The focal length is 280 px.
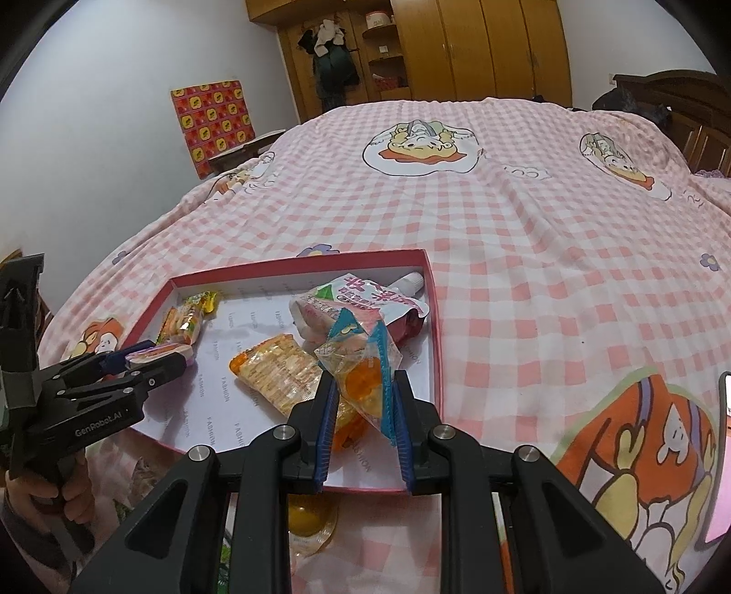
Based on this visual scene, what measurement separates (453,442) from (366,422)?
86 mm

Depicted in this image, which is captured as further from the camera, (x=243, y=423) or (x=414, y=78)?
(x=414, y=78)

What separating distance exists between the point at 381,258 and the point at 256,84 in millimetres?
3126

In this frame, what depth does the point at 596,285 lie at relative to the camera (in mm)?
162

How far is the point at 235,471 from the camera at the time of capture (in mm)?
62

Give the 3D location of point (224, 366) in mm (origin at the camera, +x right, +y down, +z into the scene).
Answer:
(-113, 47, 201)

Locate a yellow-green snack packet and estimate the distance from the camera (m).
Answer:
(187, 317), 0.221 m

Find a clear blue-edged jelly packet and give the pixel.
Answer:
(360,364)

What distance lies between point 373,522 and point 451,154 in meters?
0.62

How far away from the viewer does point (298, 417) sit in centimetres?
8.5

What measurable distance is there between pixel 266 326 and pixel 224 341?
0.135 ft

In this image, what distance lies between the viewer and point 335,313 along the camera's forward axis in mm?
166

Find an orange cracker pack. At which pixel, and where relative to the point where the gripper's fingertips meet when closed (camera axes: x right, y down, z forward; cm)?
[278, 370], offset (-5.6, 0.3, 3.6)

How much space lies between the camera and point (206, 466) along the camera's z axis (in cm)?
5.7

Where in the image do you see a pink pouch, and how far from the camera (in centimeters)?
[366, 296], 18.6 centimeters

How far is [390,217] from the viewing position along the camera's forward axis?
33.8 centimetres

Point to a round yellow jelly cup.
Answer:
(311,520)

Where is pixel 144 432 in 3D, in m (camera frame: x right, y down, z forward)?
(-0.183, 0.103, 0.160)

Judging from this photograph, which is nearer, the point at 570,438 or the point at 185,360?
the point at 570,438

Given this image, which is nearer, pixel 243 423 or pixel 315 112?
pixel 243 423

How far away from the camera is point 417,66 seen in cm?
189.7

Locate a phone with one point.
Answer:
(722, 457)

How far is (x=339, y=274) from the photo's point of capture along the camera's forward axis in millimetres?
239
